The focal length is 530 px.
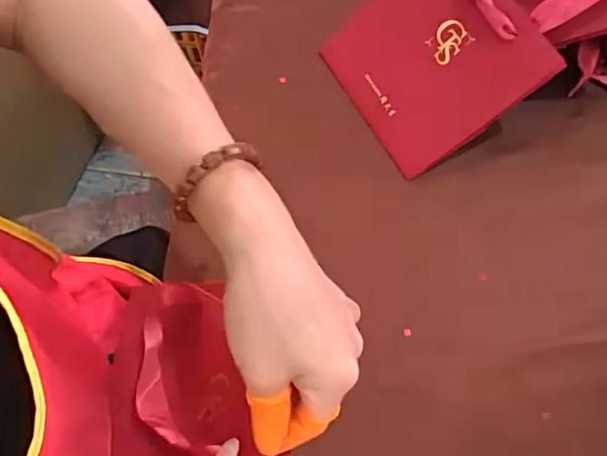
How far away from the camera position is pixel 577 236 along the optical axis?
39.2cm

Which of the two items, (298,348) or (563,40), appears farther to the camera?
(563,40)

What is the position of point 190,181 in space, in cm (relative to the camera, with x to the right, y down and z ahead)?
(-5.2, -2.2, 24.5)

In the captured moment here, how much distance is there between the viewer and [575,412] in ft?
1.180

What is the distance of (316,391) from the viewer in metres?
0.252

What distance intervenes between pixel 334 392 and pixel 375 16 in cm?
30.5

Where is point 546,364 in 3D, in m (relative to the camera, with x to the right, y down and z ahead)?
(0.171, 0.095, 0.368)

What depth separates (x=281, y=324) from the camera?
0.783 feet

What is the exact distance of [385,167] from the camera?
414 millimetres

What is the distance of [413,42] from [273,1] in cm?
14.5

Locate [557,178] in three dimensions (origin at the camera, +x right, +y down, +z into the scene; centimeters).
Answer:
(20.2, -3.9, 40.9)

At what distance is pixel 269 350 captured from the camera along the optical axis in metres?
0.240

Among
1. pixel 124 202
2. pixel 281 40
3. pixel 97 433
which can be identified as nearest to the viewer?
pixel 97 433

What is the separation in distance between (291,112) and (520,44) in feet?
0.603

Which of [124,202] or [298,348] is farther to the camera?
[124,202]

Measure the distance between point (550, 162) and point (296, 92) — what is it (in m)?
0.215

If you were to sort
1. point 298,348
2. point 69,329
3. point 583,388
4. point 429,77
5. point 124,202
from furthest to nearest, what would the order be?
1. point 124,202
2. point 429,77
3. point 583,388
4. point 69,329
5. point 298,348

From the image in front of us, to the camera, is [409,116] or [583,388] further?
[409,116]

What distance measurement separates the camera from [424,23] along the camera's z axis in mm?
400

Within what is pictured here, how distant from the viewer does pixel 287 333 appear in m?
0.239

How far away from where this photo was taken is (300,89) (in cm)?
43.9

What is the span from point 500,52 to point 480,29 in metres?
0.023

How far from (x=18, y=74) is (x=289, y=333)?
0.601 m
